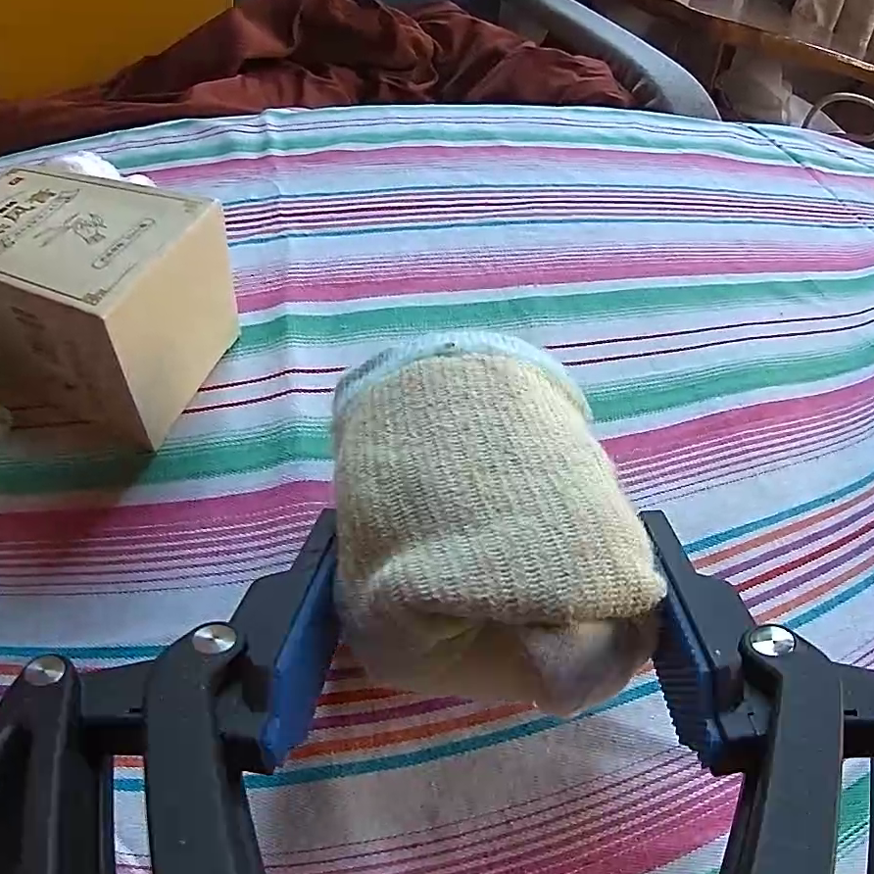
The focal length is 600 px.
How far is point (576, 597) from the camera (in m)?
0.082
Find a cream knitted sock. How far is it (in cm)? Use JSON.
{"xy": [495, 551], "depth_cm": 8.7}
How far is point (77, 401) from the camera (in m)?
0.136
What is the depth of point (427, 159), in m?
0.274
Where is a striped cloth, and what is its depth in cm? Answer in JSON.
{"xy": [871, 422], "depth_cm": 18.9}
